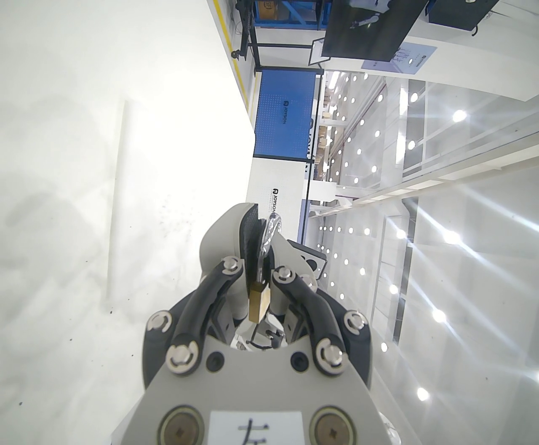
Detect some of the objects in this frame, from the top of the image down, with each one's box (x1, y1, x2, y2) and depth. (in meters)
blue metal shelf: [255, 0, 331, 29]; 2.500 m
black monitor: [322, 0, 427, 62]; 2.014 m
cardboard box: [257, 1, 278, 20]; 2.481 m
blue partition panel: [254, 70, 316, 159]; 3.593 m
white partition panel: [247, 158, 305, 241]; 3.646 m

